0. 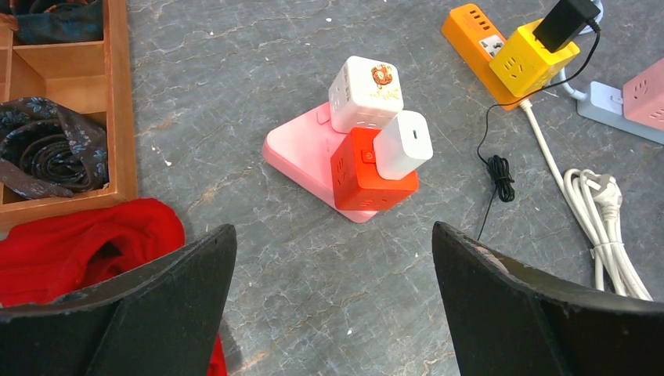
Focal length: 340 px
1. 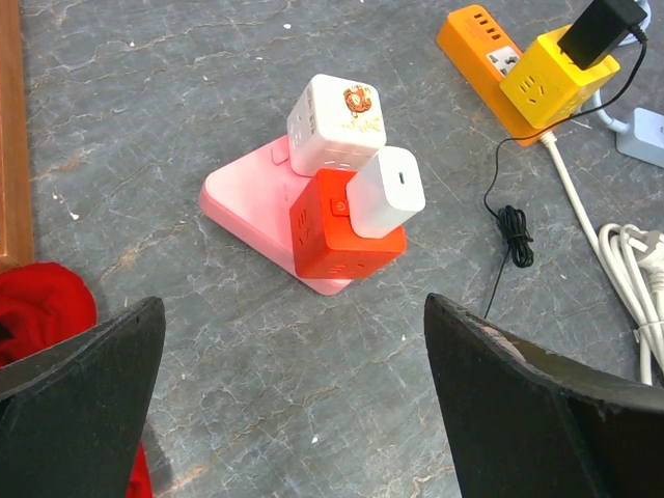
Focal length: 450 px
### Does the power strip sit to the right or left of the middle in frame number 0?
Right

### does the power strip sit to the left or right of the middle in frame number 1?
Right

